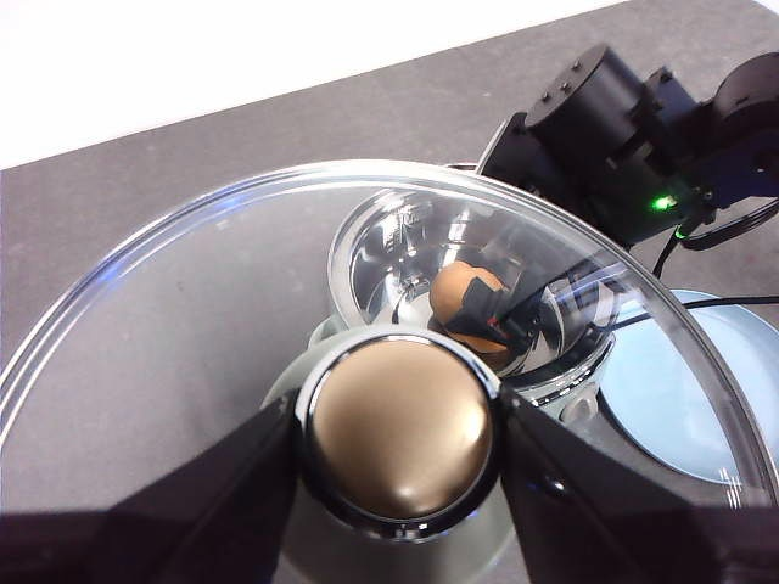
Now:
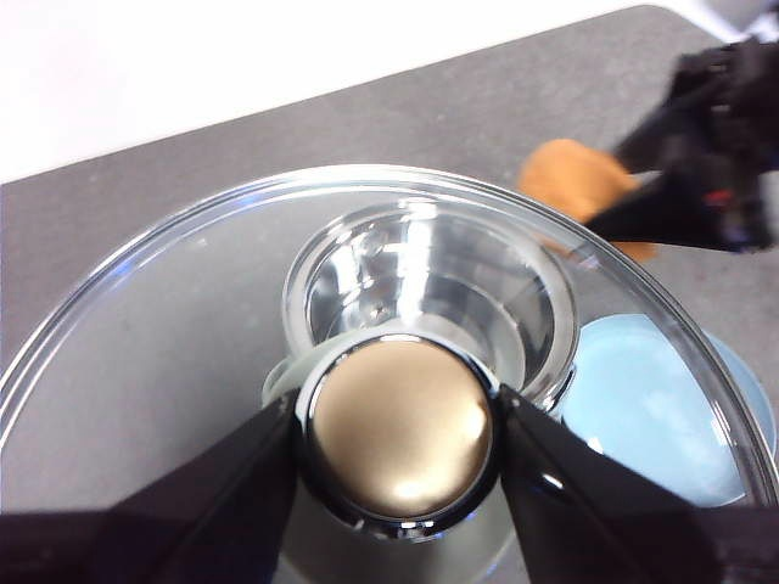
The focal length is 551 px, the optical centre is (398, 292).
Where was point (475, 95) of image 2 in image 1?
[523, 73]
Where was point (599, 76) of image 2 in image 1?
[652, 54]
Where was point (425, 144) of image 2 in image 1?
[471, 120]
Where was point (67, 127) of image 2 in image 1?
[127, 98]
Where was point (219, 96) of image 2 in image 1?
[271, 71]
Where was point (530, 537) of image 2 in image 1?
on the gripper
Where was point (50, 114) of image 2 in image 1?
[112, 86]
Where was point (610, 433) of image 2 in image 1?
[649, 408]
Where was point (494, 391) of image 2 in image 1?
moved
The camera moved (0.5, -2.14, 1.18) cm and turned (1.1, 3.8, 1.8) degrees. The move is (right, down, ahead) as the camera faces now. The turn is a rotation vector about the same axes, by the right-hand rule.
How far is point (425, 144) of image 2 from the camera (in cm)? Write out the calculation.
Match in image 1: (471, 120)
Lens distortion: small
Without the rotation = (471, 120) rotated by (-1.1, -3.8, -1.8) degrees = (429, 131)
Disparity in y = 131 − 144 = -13 px
Pixels from centre = 131 − 292 = -161 px
Depth = (focal length × move down − pixels from centre × move ahead) ÷ disparity = (551 × (-2.14) − (-161) × 1.18) ÷ (-13) = (-1179.14 − (-189.98)) ÷ (-13) = -989.16 ÷ (-13) = 76.1 cm
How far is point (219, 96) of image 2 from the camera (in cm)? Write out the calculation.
Match in image 1: (271, 71)
Lens distortion: small
Without the rotation = (271, 71) rotated by (-1.1, -3.8, -1.8) degrees = (226, 84)
Disparity in y = 84 − 96 = -12 px
Pixels from centre = 84 − 292 = -208 px
Depth = (focal length × move down − pixels from centre × move ahead) ÷ disparity = (551 × (-2.14) − (-208) × 1.18) ÷ (-12) = (-1179.14 − (-245.44)) ÷ (-12) = -933.7 ÷ (-12) = 77.8 cm
